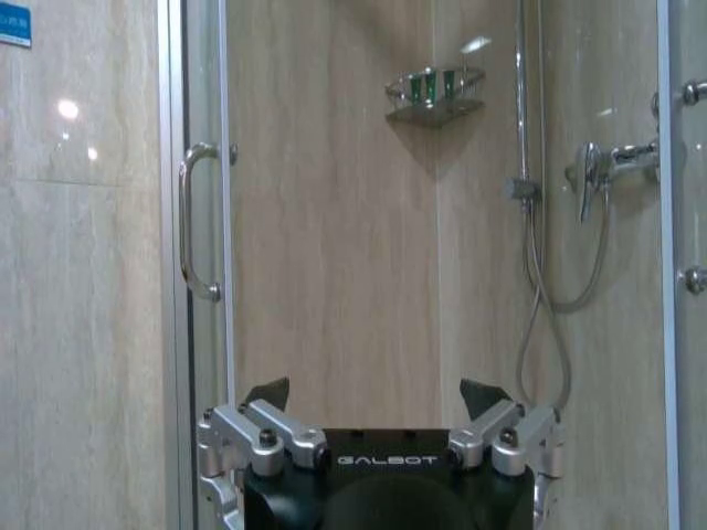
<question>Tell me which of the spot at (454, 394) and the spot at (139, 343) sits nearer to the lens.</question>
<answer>spot at (139, 343)</answer>
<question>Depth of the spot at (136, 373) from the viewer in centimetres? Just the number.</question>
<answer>80.8</answer>
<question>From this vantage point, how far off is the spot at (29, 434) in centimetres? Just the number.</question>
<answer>72.0</answer>
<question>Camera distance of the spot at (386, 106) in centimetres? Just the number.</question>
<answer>116.4</answer>
